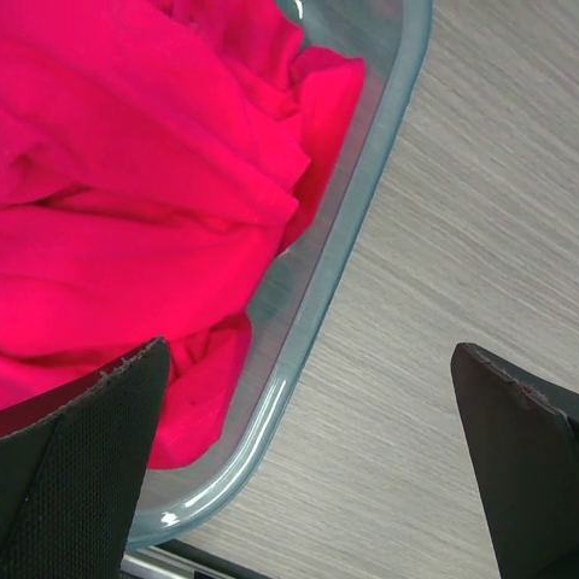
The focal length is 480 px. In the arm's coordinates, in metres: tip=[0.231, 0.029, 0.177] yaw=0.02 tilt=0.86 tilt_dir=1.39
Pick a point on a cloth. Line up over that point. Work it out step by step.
Cloth: at (138, 150)
Where the gripper would land: (260, 310)
Error right in the picture ≈ -0.064 m
Error up in the picture ≈ 0.081 m
Picture right, in the arm's axes = (cos(yaw), sin(yaw)) = (cos(0.02), sin(0.02)) = (1.000, 0.020)
Picture up, in the arm's axes = (-sin(yaw), cos(yaw)) = (-0.020, 1.000)
Move = error right · picture right + error up · picture up = -0.064 · (1.000, 0.020) + 0.081 · (-0.020, 1.000) = (-0.066, 0.080) m
Target = tip + move = (0.231, 0.029) + (-0.066, 0.080) = (0.165, 0.109) m
Length of the move = √((-0.066)² + 0.080²) = 0.104 m
Lined up before the move (within 0.02 m)? 0.104 ≥ 0.02, so no
